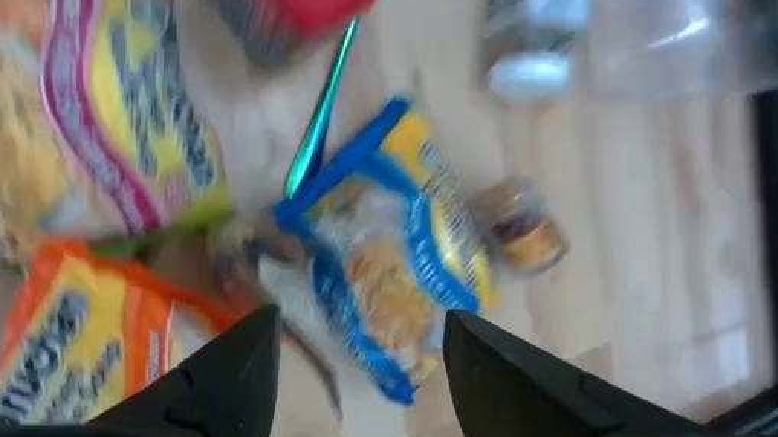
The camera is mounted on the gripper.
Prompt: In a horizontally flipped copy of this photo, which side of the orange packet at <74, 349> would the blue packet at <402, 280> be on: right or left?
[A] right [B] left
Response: [B]

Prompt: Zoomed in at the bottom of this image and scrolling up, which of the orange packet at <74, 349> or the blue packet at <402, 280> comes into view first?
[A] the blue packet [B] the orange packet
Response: [B]

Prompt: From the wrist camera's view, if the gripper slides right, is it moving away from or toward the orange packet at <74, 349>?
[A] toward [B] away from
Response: [B]

